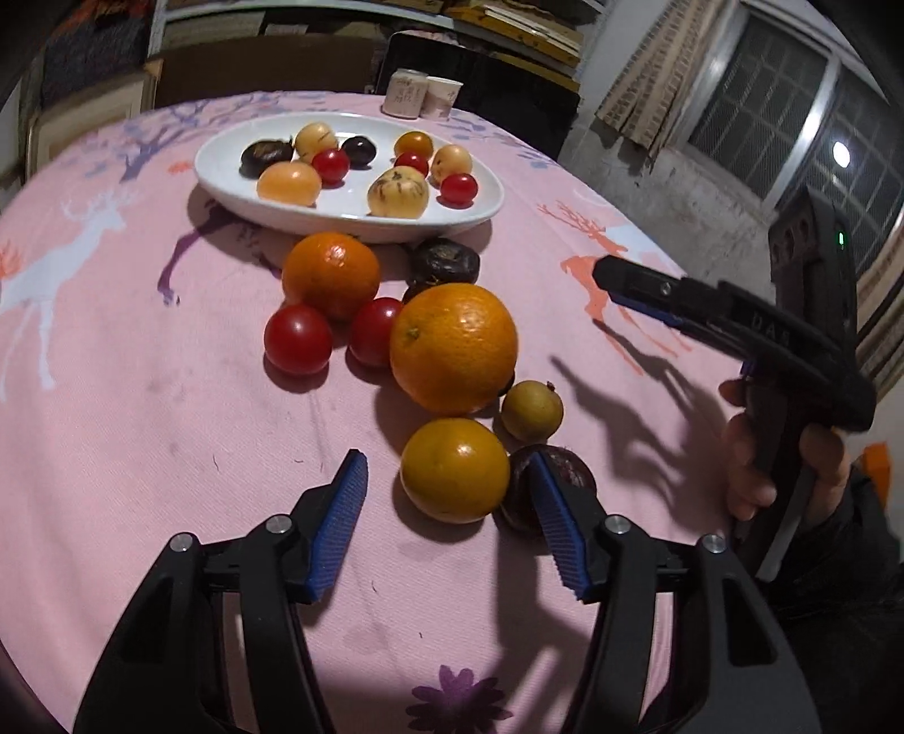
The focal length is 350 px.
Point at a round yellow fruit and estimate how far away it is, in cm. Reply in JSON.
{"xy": [453, 472], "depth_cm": 10.3}
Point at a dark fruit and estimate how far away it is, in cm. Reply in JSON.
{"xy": [261, 154], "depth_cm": 20.5}
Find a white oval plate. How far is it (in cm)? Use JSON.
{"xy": [221, 151], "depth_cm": 19.9}
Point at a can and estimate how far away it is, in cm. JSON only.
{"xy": [406, 90], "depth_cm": 43.0}
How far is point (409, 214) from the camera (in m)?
0.201
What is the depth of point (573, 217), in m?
0.365
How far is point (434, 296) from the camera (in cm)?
11.3
